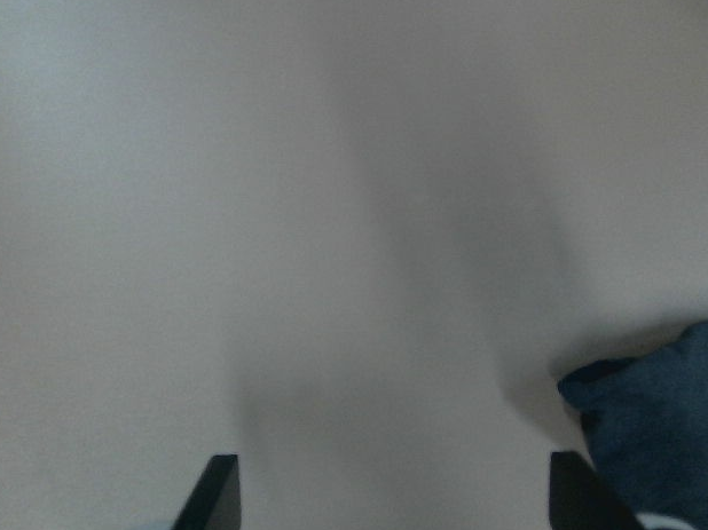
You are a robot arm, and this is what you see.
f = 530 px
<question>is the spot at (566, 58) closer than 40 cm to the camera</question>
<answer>yep</answer>
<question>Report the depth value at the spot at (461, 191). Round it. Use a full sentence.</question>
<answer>The depth of the spot at (461, 191) is 26 cm.</answer>
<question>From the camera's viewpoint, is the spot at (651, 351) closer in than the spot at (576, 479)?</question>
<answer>nope</answer>
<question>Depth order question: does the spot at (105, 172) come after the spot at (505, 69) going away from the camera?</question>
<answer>nope</answer>
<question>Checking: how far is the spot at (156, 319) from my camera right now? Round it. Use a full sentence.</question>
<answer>The camera is separated from the spot at (156, 319) by 23 cm.</answer>
